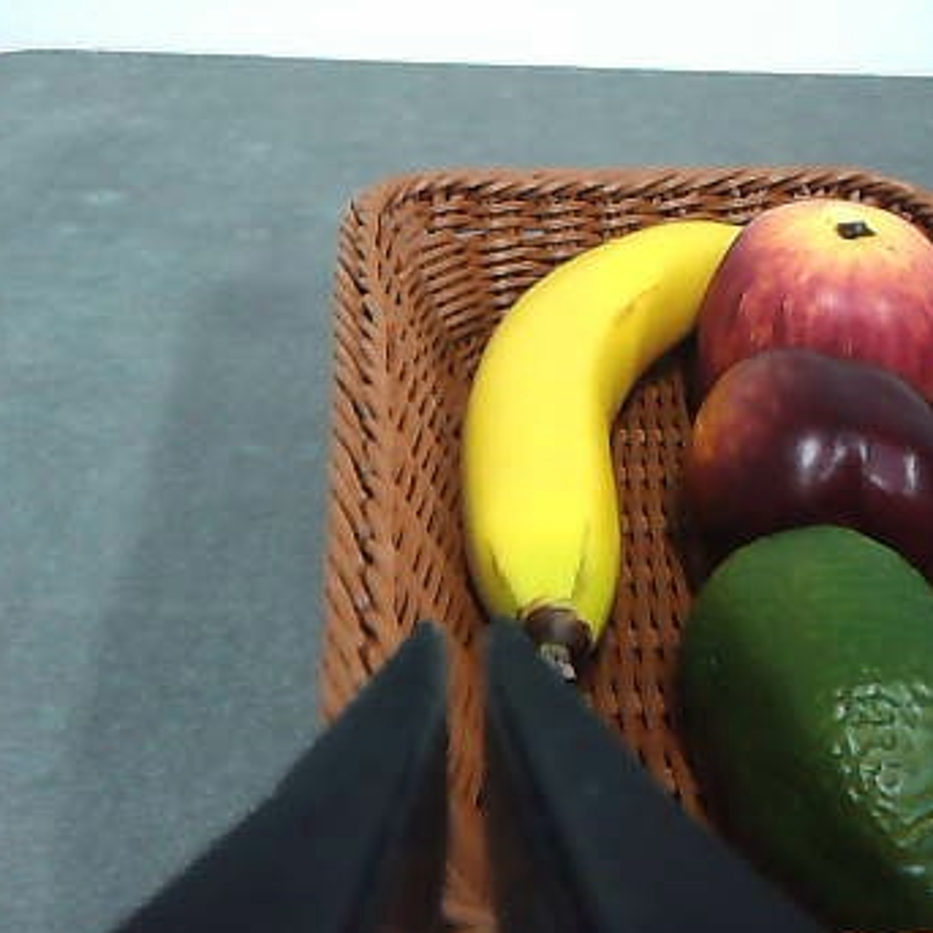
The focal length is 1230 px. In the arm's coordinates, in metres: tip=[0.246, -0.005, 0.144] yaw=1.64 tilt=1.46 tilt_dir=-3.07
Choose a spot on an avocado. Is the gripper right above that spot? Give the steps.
Avocado: at (852, 727)
Where the gripper would land: below the picture
Offset right in the picture ≈ 0.066 m
Offset up in the picture ≈ 0.067 m
Picture right, in the arm's axes = (cos(yaw), sin(yaw)) = (cos(1.64), sin(1.64)) = (-0.069, 0.998)
Picture up, in the arm's axes = (-sin(yaw), cos(yaw)) = (-0.998, -0.069)
Move = offset right × picture right + offset up × picture up = 0.066 × (-0.069, 0.998) + 0.067 × (-0.998, -0.069) = (-0.071, 0.061) m
New position = tip + move = (0.246, -0.005) + (-0.071, 0.061) = (0.175, 0.056) m
Length of the move = √((-0.071)² + 0.061²) = 0.094 m
Lined up (within 0.02 m)? 0.094 ≥ 0.02, so no
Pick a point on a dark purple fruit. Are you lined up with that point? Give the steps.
Dark purple fruit: at (830, 452)
Where the gripper would land: below the picture
Offset right in the picture ≈ 0.081 m
Offset up in the picture ≈ 0.144 m
Picture right, in the arm's axes = (cos(yaw), sin(yaw)) = (cos(1.64), sin(1.64)) = (-0.069, 0.998)
Picture up, in the arm's axes = (-sin(yaw), cos(yaw)) = (-0.998, -0.069)
Move = offset right × picture right + offset up × picture up = 0.081 × (-0.069, 0.998) + 0.144 × (-0.998, -0.069) = (-0.149, 0.071) m
New position = tip + move = (0.246, -0.005) + (-0.149, 0.071) = (0.097, 0.066) m
Length of the move = √((-0.149)² + 0.071²) = 0.165 m
Lined up (within 0.02 m)? 0.165 ≥ 0.02, so no
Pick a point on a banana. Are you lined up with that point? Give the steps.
Banana: at (561, 431)
Where the gripper would land: below the picture
Offset right in the picture ≈ 0.022 m
Offset up in the picture ≈ 0.162 m
Picture right, in the arm's axes = (cos(yaw), sin(yaw)) = (cos(1.64), sin(1.64)) = (-0.069, 0.998)
Picture up, in the arm's axes = (-sin(yaw), cos(yaw)) = (-0.998, -0.069)
Move = offset right × picture right + offset up × picture up = 0.022 × (-0.069, 0.998) + 0.162 × (-0.998, -0.069) = (-0.163, 0.011) m
New position = tip + move = (0.246, -0.005) + (-0.163, 0.011) = (0.083, 0.006) m
Length of the move = √((-0.163)² + 0.011²) = 0.163 m
Lined up (within 0.02 m)? 0.163 ≥ 0.02, so no
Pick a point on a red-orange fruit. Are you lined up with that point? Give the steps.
Red-orange fruit: at (836, 292)
Where the gripper would land: below the picture
Offset right in the picture ≈ 0.095 m
Offset up in the picture ≈ 0.202 m
Picture right, in the arm's axes = (cos(yaw), sin(yaw)) = (cos(1.64), sin(1.64)) = (-0.069, 0.998)
Picture up, in the arm's axes = (-sin(yaw), cos(yaw)) = (-0.998, -0.069)
Move = offset right × picture right + offset up × picture up = 0.095 × (-0.069, 0.998) + 0.202 × (-0.998, -0.069) = (-0.208, 0.081) m
New position = tip + move = (0.246, -0.005) + (-0.208, 0.081) = (0.038, 0.076) m
Length of the move = √((-0.208)² + 0.081²) = 0.223 m
Lined up (within 0.02 m)? 0.223 ≥ 0.02, so no
